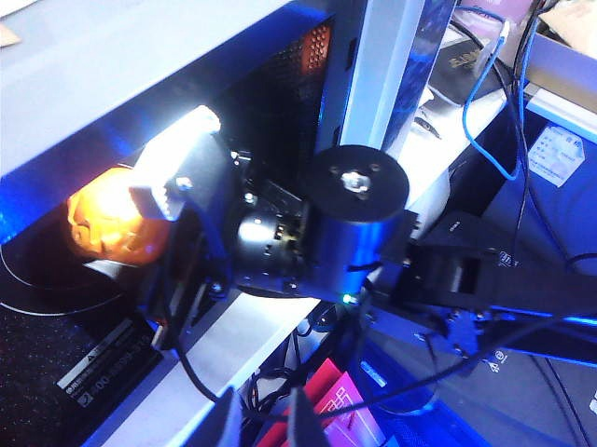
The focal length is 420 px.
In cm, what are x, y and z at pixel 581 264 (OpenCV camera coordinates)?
(46.9, 6.9, 72.6)

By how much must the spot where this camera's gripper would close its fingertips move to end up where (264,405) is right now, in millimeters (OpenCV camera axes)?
(-65, 282, 655)

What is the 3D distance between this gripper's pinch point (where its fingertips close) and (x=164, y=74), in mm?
123

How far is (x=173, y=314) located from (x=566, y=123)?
593mm

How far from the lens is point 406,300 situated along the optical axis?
26.4 centimetres

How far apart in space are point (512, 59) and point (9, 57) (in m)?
0.670

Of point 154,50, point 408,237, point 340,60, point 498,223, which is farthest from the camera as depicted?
point 498,223

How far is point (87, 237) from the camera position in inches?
11.23

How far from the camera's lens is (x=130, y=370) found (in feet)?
0.997

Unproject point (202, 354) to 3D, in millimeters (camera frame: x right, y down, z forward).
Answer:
(-84, 105, 343)

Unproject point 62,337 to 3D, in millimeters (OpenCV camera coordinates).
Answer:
(-178, 83, 311)

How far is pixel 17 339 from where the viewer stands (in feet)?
1.005

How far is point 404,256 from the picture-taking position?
0.804ft

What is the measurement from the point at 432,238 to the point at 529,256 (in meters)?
0.181

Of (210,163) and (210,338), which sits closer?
(210,163)

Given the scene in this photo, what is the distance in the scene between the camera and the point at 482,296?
250 mm

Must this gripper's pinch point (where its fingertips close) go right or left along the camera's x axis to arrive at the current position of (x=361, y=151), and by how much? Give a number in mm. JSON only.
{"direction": "right", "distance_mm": 42}

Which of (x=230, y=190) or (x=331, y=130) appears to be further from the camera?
(x=331, y=130)

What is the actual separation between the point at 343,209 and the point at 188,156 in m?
0.089

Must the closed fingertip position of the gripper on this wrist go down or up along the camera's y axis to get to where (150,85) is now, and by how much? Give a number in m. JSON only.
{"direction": "up", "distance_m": 0.089}

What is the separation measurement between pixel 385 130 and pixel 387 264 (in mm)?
156

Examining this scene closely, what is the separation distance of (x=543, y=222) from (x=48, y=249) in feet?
2.346

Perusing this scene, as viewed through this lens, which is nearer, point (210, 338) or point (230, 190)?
point (230, 190)

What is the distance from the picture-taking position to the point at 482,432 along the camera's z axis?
0.588 metres

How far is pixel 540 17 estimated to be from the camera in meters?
0.606

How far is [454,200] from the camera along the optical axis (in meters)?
0.843

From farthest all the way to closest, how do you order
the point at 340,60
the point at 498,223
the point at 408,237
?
the point at 498,223
the point at 340,60
the point at 408,237
